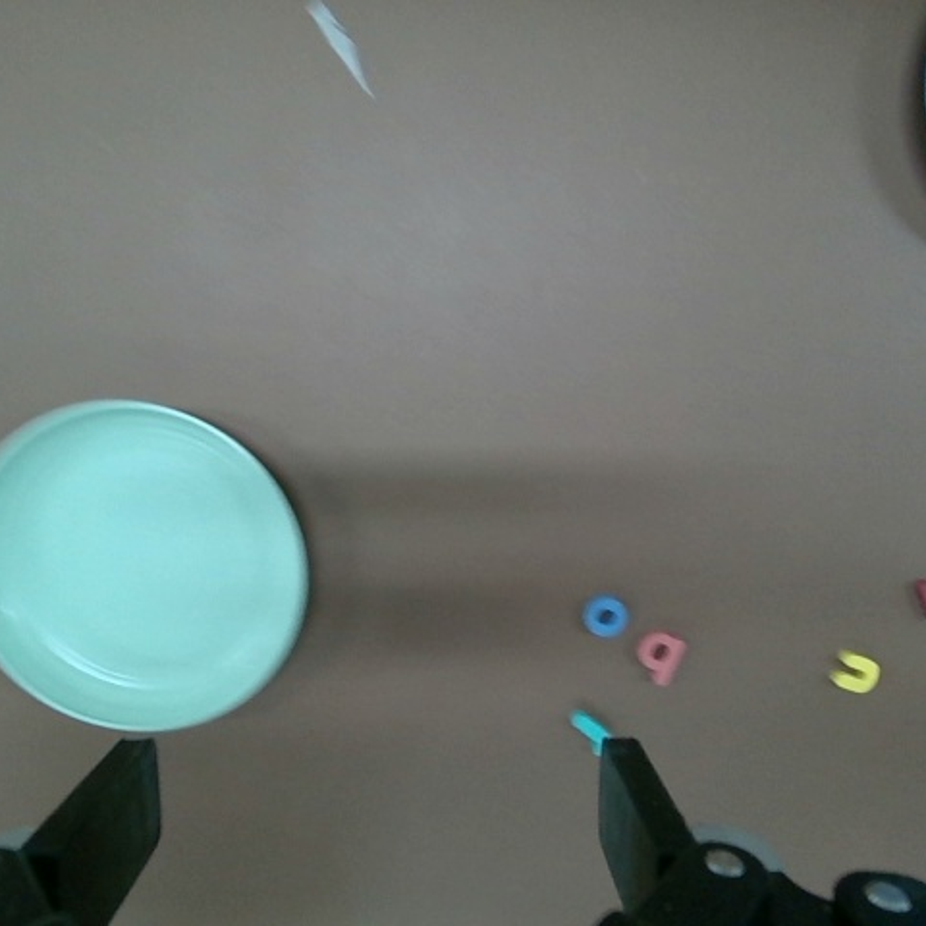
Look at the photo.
* **the green plate near column 134, row 554 ahead of fingertips along the approach axis:** 28.6 centimeters
* **gripper lateral delta to the green plate near column 134, row 554:** 16.8 centimeters to the left
